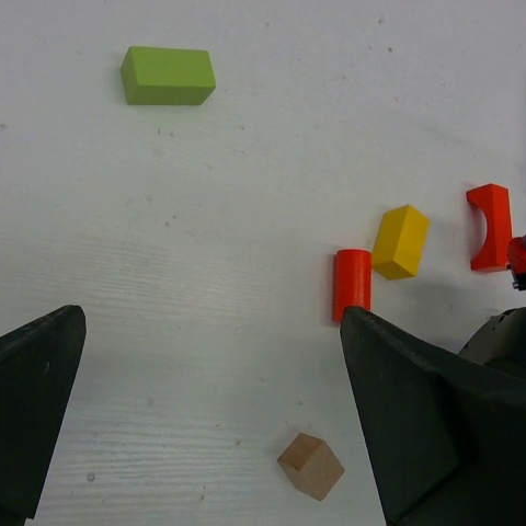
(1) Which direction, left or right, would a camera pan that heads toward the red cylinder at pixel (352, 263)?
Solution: Right.
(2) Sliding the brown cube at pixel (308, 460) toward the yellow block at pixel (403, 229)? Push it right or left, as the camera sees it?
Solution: Right.
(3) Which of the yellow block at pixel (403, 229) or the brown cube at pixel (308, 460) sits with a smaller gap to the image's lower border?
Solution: The brown cube.
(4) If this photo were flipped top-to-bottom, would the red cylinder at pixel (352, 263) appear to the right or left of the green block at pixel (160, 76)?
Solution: Right.
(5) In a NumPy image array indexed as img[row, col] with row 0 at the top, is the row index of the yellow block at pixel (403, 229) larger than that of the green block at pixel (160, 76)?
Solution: Yes.
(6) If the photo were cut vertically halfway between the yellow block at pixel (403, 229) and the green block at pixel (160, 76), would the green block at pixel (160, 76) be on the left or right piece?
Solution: Left.
